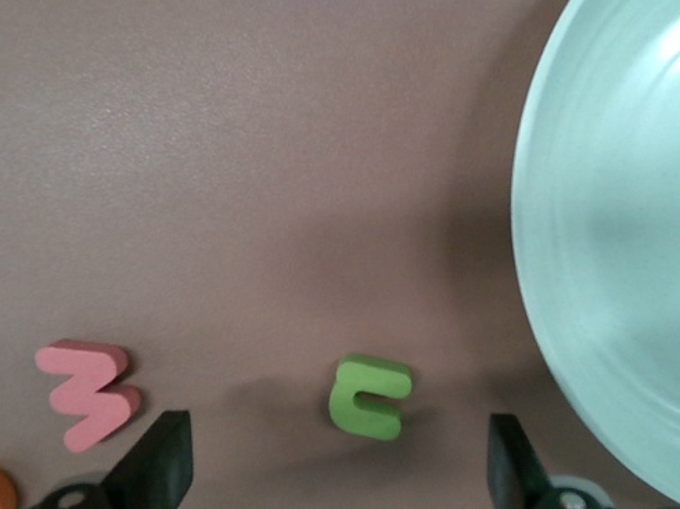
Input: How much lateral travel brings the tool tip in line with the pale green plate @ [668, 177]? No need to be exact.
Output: right: 10 centimeters
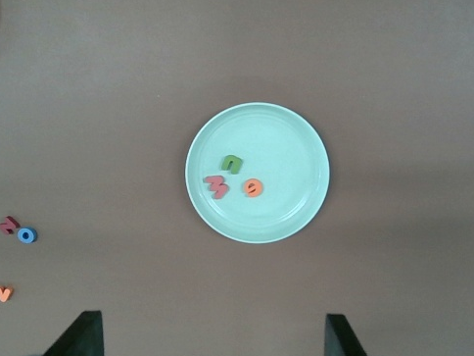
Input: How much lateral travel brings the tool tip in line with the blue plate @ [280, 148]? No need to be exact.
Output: right: 7 centimeters
